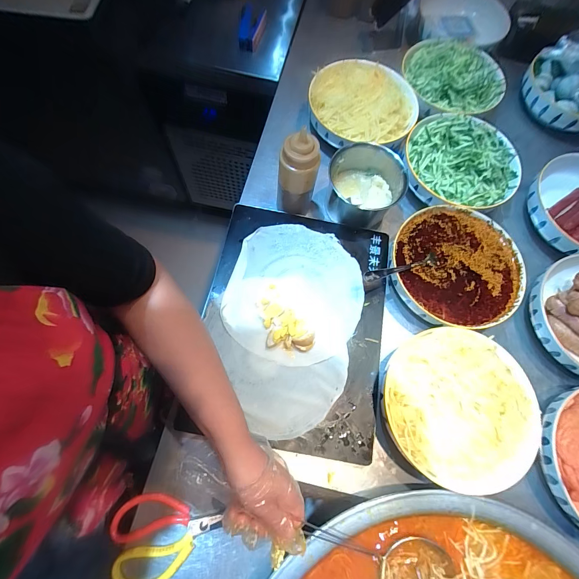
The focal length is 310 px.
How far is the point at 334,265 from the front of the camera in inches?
22.12

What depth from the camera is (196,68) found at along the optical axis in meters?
0.767

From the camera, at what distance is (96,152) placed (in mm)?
1229

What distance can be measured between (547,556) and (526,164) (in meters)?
0.758

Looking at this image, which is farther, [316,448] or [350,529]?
[316,448]

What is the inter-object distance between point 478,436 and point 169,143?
45.81 inches

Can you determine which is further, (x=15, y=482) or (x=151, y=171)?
(x=151, y=171)

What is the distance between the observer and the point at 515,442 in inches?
16.95

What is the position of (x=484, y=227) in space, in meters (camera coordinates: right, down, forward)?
(0.354, -0.113, 0.563)

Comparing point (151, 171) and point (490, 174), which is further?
point (151, 171)

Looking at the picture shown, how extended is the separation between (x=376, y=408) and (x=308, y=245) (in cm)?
29.6

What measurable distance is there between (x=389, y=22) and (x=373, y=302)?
0.693m

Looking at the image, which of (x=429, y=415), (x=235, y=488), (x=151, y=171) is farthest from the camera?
(x=151, y=171)

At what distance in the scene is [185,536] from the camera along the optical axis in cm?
42.5

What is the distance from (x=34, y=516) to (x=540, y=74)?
1.126 m

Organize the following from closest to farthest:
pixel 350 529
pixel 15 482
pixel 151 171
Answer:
pixel 15 482 < pixel 350 529 < pixel 151 171

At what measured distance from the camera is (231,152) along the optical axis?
1000mm

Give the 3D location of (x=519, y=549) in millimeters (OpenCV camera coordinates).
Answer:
(310, 350, 418)

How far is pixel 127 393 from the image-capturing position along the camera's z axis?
378mm

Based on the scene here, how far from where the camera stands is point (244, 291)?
52.4 cm

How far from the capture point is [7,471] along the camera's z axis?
0.181m

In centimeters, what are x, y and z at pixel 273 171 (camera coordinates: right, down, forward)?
(-3.3, -24.5, 64.5)

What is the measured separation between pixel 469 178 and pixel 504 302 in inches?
9.43
